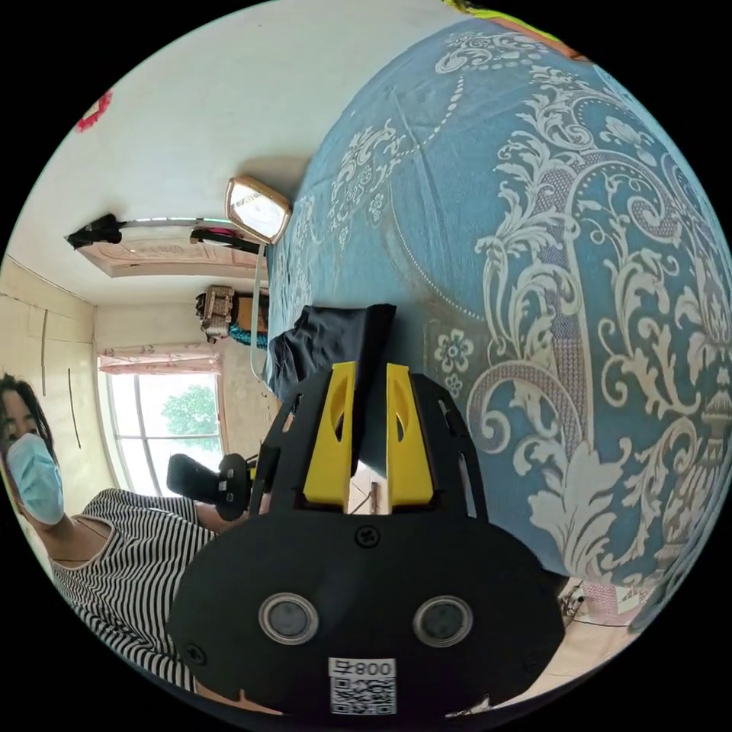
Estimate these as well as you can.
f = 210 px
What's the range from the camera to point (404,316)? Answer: 0.24 m
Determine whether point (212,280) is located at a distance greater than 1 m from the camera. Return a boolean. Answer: true
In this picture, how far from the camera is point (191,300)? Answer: 2.29 m
